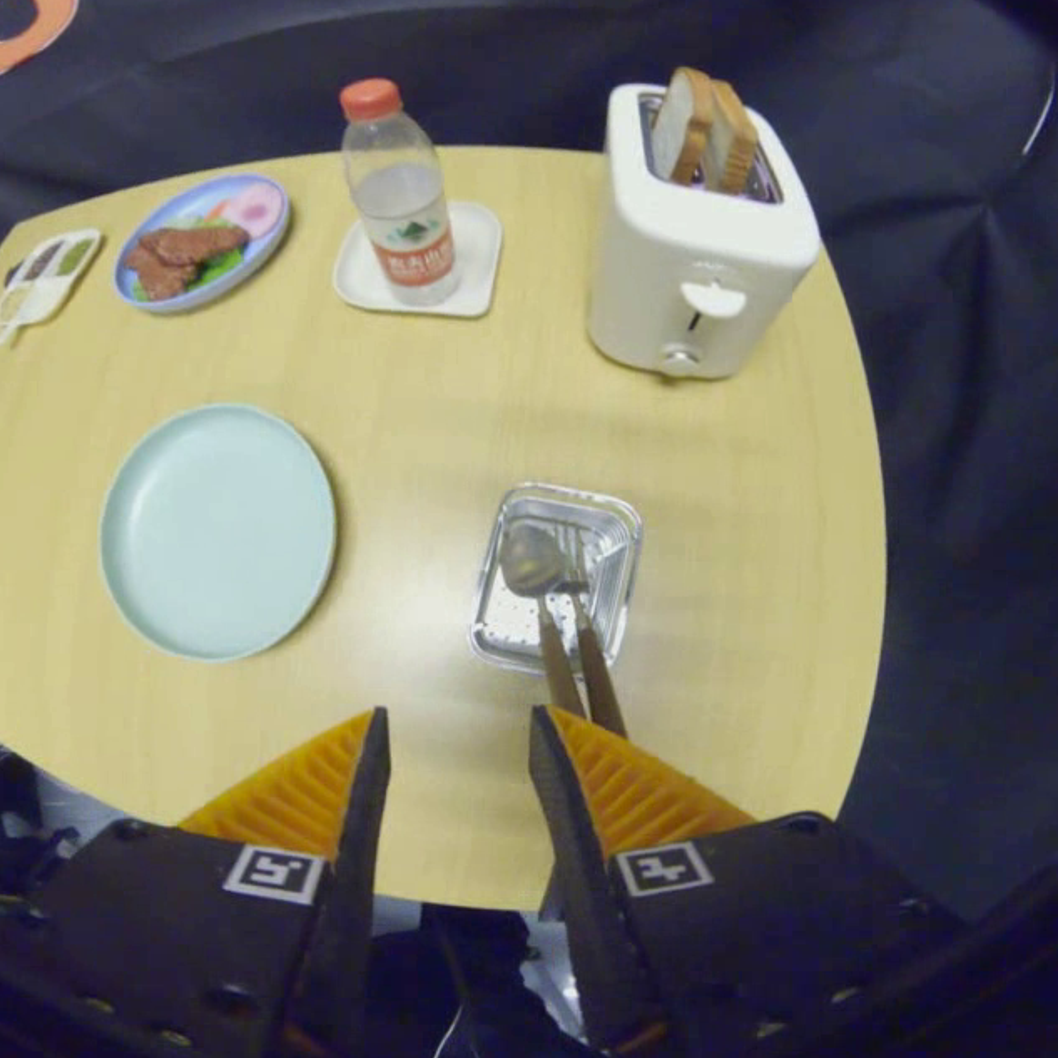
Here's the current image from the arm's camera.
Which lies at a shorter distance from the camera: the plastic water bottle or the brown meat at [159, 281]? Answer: the plastic water bottle
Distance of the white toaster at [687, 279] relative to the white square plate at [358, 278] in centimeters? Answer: about 28.1 centimeters
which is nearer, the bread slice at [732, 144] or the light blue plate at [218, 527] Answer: the bread slice
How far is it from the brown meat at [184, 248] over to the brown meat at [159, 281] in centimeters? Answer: about 4.6 centimeters
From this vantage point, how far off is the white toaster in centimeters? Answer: about 25.8 centimeters
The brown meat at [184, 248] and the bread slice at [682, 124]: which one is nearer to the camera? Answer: the bread slice
